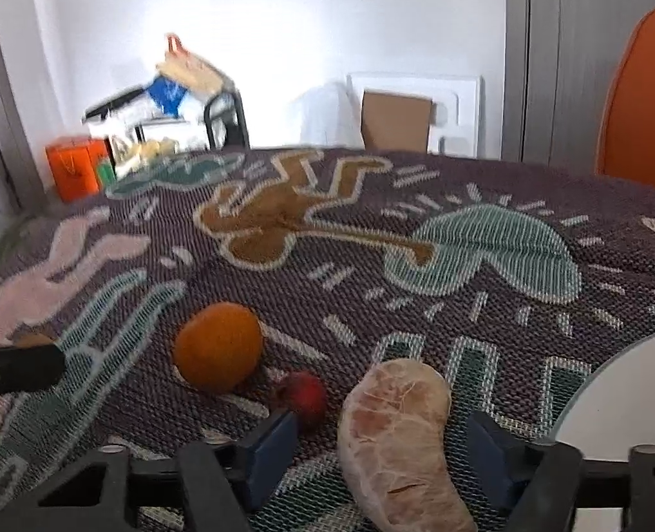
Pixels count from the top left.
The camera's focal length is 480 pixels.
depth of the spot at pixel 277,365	0.22 meters
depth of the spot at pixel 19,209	2.52 meters
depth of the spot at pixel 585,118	1.33 meters
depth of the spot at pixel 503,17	1.28 meters
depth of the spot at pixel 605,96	1.27 meters
